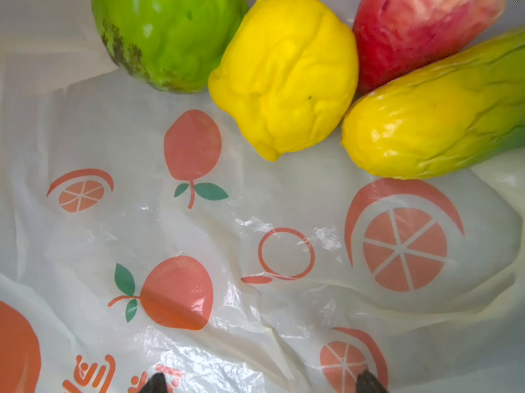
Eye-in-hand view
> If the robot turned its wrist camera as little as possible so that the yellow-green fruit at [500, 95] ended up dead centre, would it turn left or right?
right
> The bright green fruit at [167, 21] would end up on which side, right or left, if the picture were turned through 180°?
right
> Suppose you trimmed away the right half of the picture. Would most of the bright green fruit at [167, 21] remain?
yes
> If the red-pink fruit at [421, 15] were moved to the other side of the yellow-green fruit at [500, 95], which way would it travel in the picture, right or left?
right
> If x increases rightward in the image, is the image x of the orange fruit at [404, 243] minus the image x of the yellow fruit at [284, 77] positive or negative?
positive
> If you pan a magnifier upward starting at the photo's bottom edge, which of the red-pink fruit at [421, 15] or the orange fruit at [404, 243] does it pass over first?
the orange fruit
